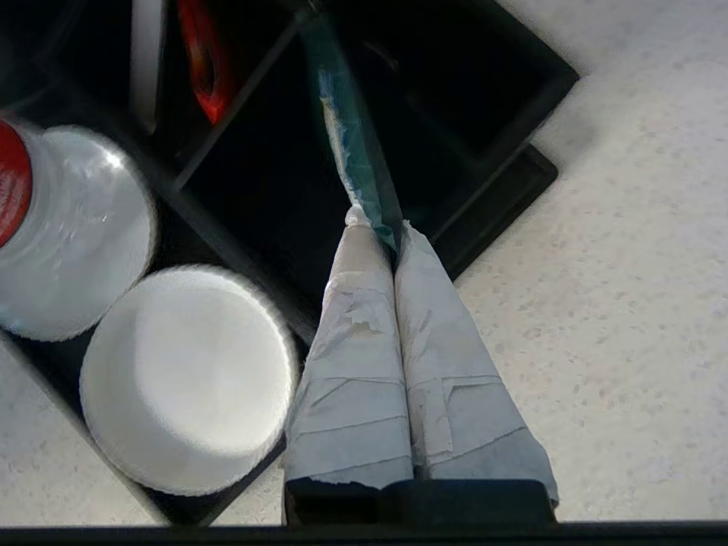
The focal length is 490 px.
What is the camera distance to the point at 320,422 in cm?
7.4

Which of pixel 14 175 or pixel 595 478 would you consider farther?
pixel 595 478

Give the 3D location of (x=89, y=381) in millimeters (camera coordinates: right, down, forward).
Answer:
(-130, 51, 224)

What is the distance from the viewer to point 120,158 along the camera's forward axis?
22.9 cm

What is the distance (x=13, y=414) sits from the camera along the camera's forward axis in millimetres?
247

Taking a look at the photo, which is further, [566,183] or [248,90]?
[566,183]

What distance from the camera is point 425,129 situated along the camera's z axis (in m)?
0.242

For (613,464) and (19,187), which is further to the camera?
(613,464)

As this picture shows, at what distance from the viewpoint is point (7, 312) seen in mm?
224

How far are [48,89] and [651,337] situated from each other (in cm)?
31.5

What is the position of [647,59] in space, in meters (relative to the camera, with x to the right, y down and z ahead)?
(0.140, -0.106, 0.245)

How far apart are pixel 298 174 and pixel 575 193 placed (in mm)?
138

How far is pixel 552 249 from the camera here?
24.3cm

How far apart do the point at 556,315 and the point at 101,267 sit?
0.729 ft

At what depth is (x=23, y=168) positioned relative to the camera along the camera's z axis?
17.7 cm

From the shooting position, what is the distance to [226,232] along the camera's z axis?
7.33 inches

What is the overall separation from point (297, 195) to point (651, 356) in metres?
0.188
